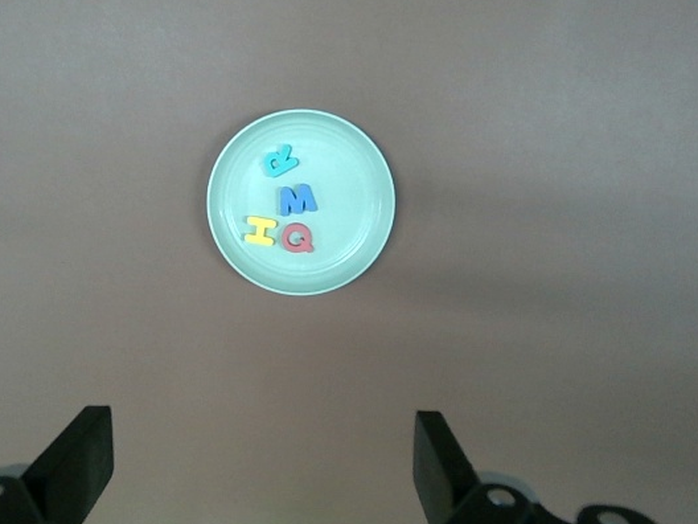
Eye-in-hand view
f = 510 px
(1) The gripper needs to line up with the light blue plate @ column 332, row 158; what side-to-side move does that take in metres?
Solution: It's 0.049 m right.
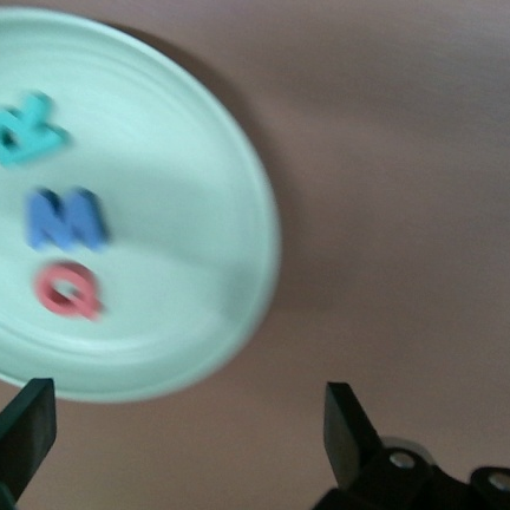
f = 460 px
(2) The gripper needs to line up with the mint green plate @ column 185, row 270; what side-to-side move does that take in metres?
Solution: It's 0.008 m left.
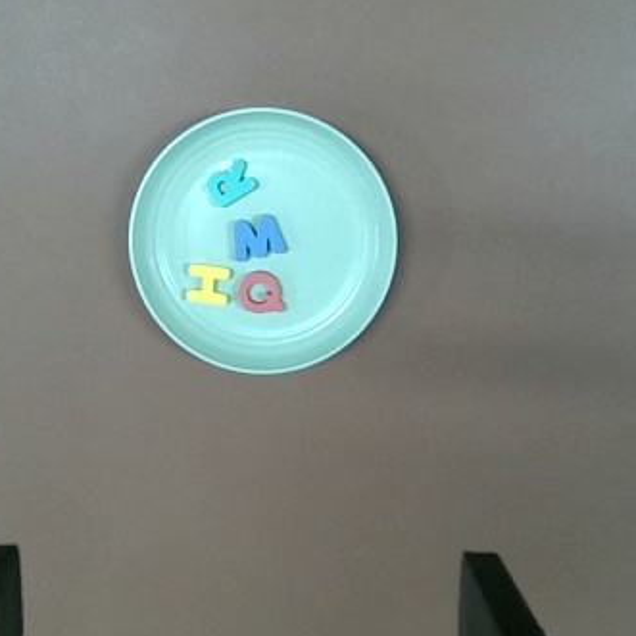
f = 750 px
(3) The gripper needs to line up with the mint green plate @ column 318, row 185; what side-to-side move does that take in metres?
Solution: It's 0.032 m right.
